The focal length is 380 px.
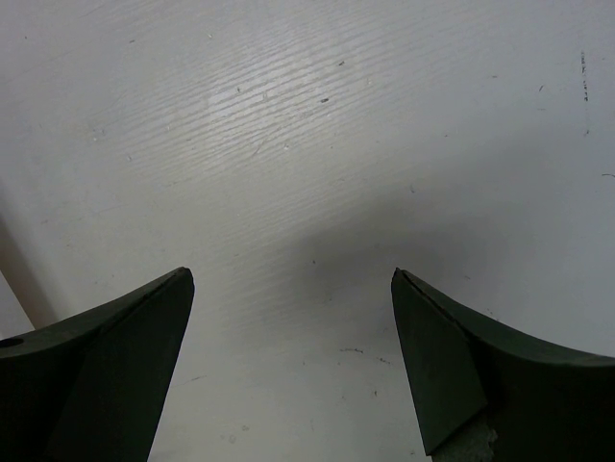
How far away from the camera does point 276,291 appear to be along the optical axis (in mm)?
249

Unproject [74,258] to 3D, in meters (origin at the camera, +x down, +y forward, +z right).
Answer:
(0.015, 0.256, -0.160)

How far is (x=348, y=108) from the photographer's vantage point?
218mm

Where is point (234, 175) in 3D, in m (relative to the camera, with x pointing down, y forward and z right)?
(-0.038, 0.233, -0.045)

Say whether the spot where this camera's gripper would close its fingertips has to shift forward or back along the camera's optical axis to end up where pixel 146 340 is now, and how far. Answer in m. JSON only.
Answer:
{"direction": "back", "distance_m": 0.043}

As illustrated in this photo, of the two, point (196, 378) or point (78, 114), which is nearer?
point (78, 114)

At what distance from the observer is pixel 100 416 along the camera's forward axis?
8.4 centimetres

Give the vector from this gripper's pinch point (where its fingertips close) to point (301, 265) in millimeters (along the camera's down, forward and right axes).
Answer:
(2, 94, 2)

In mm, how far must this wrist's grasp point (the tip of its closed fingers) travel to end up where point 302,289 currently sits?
99

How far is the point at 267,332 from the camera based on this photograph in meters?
0.26

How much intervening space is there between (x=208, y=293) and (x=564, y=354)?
0.22 metres

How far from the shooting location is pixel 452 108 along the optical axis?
0.21 m

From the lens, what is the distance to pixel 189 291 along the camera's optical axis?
5.79 inches

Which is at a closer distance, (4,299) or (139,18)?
(139,18)

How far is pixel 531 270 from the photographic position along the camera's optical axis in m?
0.23

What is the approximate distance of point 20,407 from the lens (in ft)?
0.20

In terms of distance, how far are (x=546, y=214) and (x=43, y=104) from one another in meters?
0.32

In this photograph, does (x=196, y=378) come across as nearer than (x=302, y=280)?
No

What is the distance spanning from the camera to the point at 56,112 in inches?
9.17

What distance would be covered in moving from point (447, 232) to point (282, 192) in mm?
104

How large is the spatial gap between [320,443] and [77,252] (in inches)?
8.62

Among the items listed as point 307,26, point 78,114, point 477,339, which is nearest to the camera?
point 477,339

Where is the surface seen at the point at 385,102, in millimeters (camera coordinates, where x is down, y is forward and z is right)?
(-77, 215, 45)

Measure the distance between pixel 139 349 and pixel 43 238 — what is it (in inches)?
8.05

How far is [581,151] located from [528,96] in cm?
4.5

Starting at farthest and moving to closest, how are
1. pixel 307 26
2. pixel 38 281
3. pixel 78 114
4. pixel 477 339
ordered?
pixel 38 281, pixel 78 114, pixel 307 26, pixel 477 339

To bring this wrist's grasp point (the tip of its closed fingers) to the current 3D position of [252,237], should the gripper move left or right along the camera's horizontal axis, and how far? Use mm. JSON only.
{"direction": "left", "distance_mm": 29}
